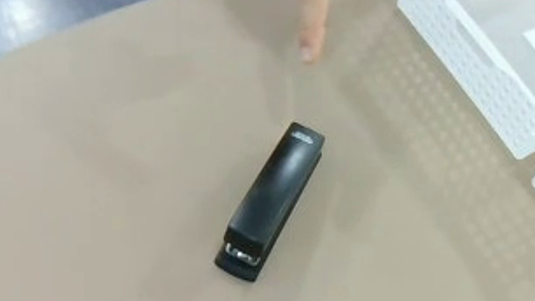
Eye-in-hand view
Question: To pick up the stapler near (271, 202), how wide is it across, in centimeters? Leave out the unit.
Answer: 3.2

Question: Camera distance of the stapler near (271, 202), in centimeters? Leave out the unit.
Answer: 42.1

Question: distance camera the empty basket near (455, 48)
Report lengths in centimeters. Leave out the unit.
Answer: 54.6

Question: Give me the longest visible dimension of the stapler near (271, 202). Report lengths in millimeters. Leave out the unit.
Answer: 119

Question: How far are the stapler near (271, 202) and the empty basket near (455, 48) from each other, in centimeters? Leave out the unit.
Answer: 23.4

